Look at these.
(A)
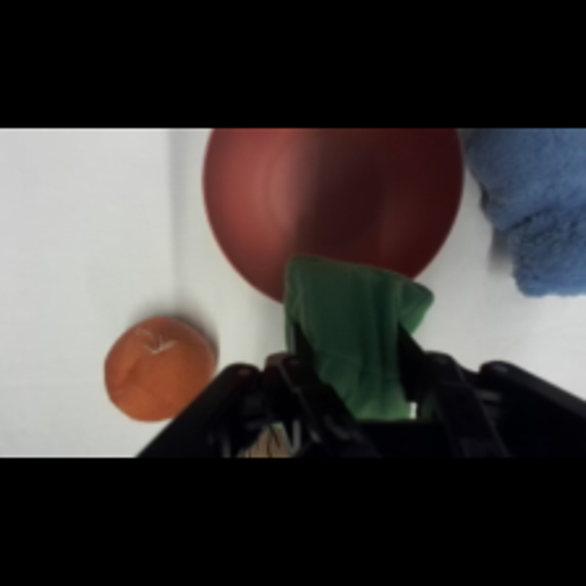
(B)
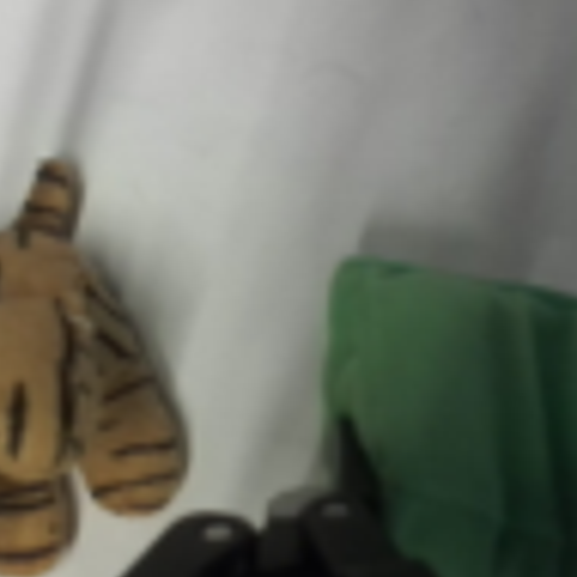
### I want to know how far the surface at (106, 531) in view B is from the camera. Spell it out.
Twenty-four centimetres

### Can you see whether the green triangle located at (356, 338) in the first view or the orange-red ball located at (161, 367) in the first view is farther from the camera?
The orange-red ball

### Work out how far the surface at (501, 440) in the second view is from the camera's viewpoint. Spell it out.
Fourteen centimetres

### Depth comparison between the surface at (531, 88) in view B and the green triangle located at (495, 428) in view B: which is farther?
The surface at (531, 88) in view B

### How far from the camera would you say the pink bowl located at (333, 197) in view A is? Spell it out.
Twenty-seven centimetres

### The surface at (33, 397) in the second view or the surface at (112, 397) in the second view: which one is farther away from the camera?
The surface at (112, 397) in the second view

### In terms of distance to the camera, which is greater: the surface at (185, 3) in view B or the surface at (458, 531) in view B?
The surface at (185, 3) in view B

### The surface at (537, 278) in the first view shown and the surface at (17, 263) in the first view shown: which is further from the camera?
The surface at (17, 263) in the first view shown

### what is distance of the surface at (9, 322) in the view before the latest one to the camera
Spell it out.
Thirty-three centimetres

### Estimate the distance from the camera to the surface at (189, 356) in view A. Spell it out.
Twenty-seven centimetres

